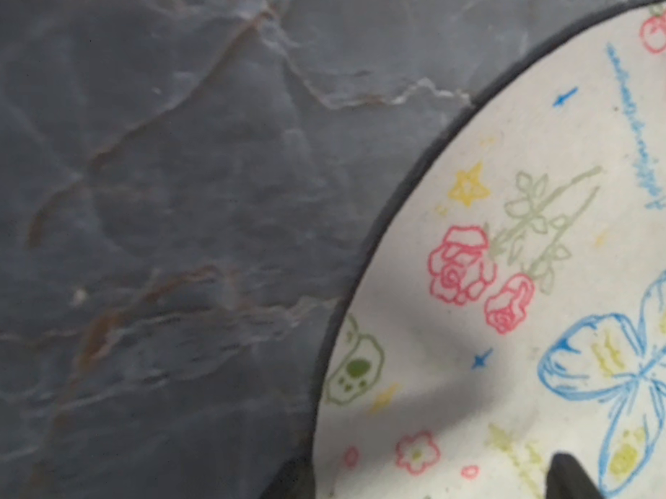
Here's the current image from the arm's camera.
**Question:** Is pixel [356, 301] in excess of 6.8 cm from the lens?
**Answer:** Yes

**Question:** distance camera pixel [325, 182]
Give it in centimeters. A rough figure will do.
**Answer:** 8

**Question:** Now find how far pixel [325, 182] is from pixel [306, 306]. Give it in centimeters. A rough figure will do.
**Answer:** 2

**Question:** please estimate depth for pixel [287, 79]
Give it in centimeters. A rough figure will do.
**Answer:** 8

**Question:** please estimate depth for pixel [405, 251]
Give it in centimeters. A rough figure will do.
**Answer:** 9

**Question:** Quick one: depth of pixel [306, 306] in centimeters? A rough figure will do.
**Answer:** 9

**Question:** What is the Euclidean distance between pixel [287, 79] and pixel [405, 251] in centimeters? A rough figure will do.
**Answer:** 4

